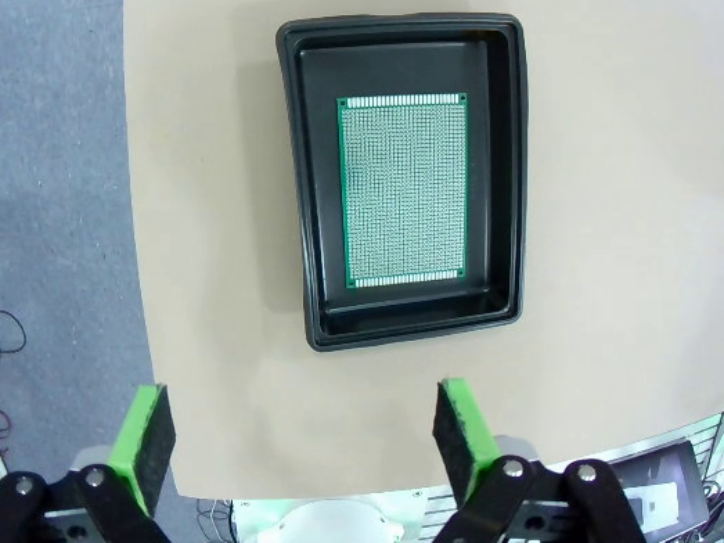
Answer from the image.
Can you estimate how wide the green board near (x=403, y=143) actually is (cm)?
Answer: 7.9 cm.
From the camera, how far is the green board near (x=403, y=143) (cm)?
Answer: 29.1 cm.
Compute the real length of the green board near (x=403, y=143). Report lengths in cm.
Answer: 11.9 cm.
